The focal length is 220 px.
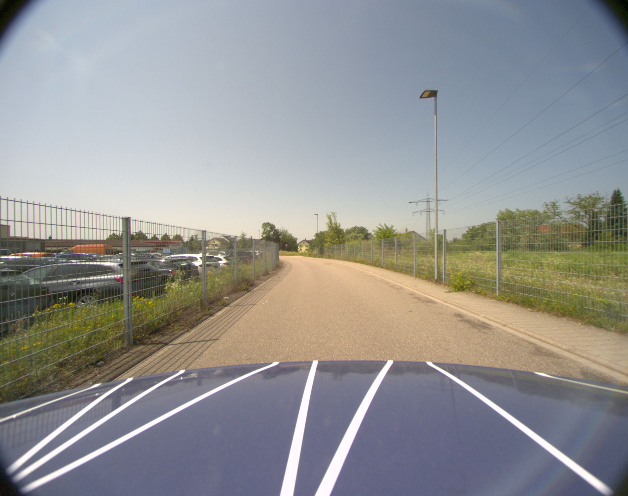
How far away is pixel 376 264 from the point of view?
55.8ft

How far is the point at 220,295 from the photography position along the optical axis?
7.19 m

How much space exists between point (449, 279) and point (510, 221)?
3760 cm

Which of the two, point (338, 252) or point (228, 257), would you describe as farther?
point (338, 252)

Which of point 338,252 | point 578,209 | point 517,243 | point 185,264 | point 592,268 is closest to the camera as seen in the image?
point 185,264

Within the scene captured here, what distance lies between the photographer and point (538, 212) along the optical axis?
117 feet

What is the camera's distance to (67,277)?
2710 mm

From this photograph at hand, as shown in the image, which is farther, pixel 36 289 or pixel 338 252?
pixel 338 252

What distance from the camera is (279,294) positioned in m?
8.26

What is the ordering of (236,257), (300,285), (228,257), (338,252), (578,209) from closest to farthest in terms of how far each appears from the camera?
(228,257) < (236,257) < (300,285) < (338,252) < (578,209)

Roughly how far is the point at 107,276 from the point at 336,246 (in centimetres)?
2820

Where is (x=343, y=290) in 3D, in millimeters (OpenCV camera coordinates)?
(1172, 1638, 8557)

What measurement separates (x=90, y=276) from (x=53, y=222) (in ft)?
2.68

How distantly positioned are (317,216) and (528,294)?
112 ft

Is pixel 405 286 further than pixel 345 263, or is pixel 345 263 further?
pixel 345 263

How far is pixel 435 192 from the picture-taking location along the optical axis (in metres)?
8.66

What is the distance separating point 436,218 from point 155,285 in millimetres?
9195

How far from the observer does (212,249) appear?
21.6 ft

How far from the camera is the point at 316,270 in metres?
16.6

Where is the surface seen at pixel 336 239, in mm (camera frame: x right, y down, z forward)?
(3370, -1261, 32475)

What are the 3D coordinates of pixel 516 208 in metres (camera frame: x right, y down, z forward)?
(34.69, -6.81, 37.69)

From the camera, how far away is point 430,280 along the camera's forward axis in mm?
9385

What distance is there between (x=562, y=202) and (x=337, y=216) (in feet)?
218
